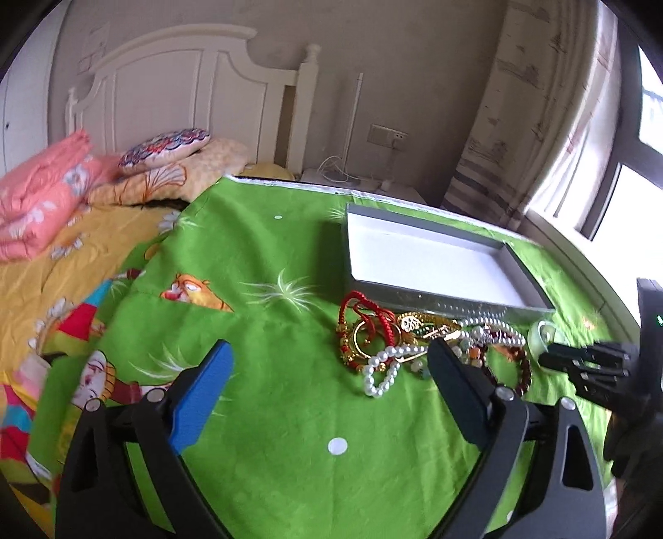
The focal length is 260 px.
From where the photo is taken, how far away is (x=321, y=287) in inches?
9.82

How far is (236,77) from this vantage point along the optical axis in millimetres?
771

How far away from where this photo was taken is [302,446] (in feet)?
0.431

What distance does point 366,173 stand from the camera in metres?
1.082

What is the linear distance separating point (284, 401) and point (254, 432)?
30 millimetres

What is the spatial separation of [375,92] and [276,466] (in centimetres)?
116.3

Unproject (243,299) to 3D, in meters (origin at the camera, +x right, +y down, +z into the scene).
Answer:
(-0.077, 0.024, 0.216)

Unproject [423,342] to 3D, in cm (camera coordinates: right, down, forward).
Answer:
(7.6, 5.7, 19.3)

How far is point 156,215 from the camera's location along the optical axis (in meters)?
0.612

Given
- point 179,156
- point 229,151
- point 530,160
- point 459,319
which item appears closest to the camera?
point 459,319

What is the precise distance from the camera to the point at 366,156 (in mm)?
1036

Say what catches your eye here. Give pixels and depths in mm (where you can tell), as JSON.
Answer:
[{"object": "curtain", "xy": [518, 125], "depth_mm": 597}, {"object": "pink quilt", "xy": [42, 187]}, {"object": "shallow box", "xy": [435, 297], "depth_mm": 225}]

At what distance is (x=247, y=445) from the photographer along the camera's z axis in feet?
0.409

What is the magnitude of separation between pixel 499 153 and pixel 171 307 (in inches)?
39.37

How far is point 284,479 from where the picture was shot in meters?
0.112

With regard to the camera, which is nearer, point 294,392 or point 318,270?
point 294,392

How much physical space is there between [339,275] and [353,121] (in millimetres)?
885

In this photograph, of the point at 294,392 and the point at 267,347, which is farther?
the point at 267,347
